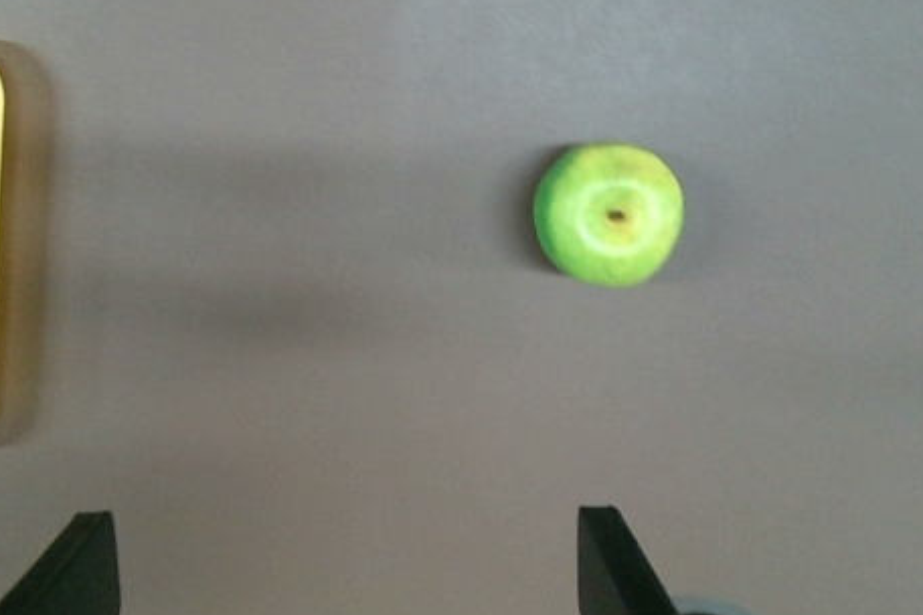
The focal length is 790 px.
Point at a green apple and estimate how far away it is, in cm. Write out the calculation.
Location: (608, 203)
Endpoints: (535, 215), (683, 215)
Apparent size = 683 − 535 = 148 px
Real size ≈ 7.5 cm
Depth = focal length × real size / apparent size = 790 × 7.5 / 148 = 40.0 cm
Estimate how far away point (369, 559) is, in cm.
52.0
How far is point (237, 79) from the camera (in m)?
0.463
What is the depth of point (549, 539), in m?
0.511
